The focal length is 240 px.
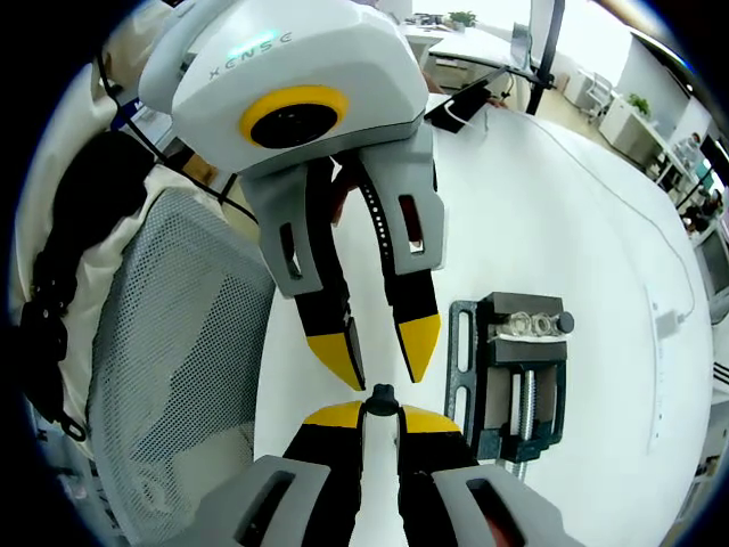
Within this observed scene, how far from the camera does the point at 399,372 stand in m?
0.21

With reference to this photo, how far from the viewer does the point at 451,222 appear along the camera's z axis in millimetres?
270

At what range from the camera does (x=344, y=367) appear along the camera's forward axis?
12.3 centimetres

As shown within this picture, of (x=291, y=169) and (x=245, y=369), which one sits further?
(x=245, y=369)

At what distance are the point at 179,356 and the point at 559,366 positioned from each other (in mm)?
385

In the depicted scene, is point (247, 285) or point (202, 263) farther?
point (247, 285)

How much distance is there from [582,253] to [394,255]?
12.65 inches

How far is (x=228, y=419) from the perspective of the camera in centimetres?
20.4

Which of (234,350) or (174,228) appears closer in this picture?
(174,228)

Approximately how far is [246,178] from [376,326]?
0.17 metres

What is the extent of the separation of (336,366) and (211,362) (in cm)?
17.4

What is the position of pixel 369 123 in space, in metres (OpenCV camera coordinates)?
(-0.002, -0.051, 0.062)

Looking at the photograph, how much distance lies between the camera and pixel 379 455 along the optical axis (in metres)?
0.18

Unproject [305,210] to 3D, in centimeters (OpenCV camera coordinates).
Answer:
(-3.1, -3.4, 9.7)

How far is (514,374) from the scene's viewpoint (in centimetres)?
18.2

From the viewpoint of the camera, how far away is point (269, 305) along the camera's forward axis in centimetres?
27.1

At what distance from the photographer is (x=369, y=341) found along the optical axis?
0.22 m
